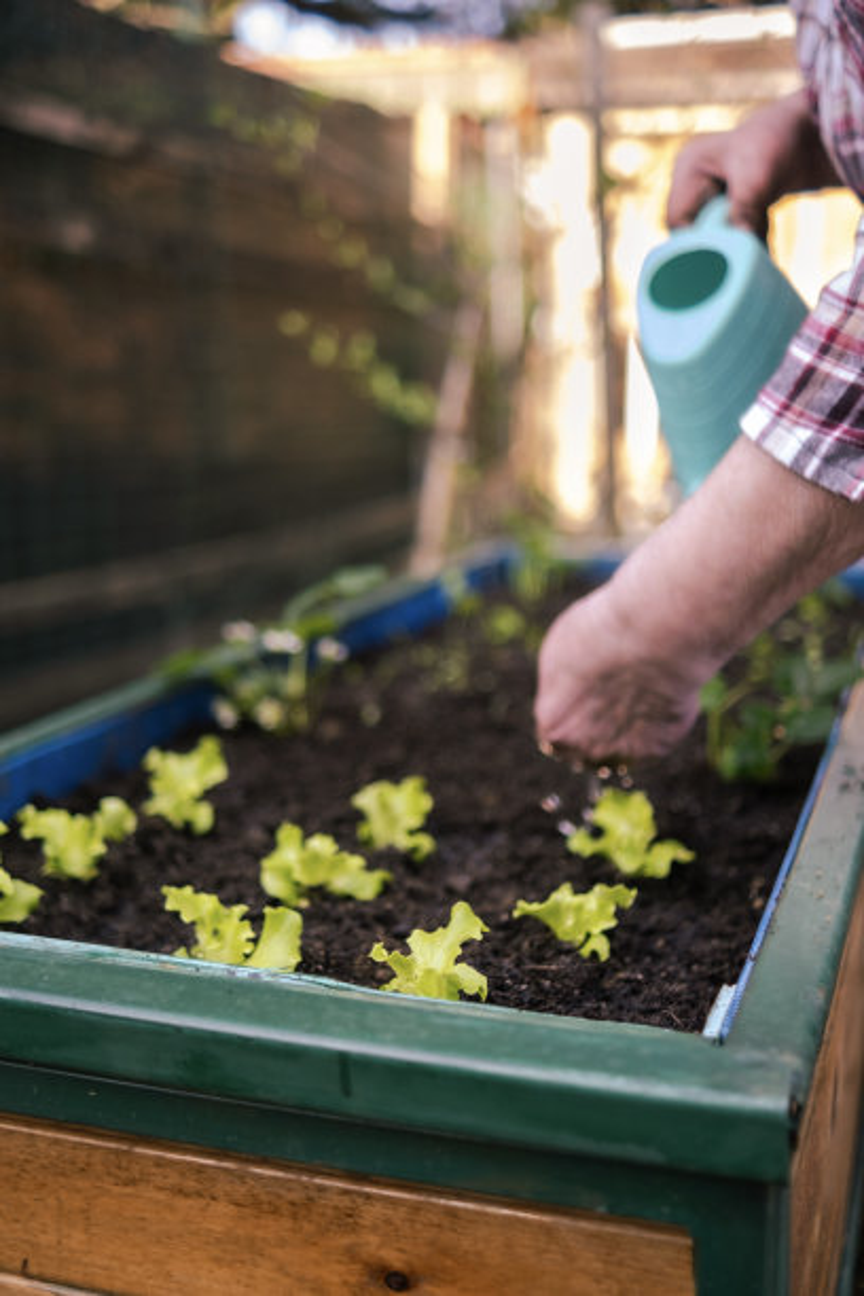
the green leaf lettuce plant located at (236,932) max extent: 0.3 feet
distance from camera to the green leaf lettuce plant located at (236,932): 4.0 feet
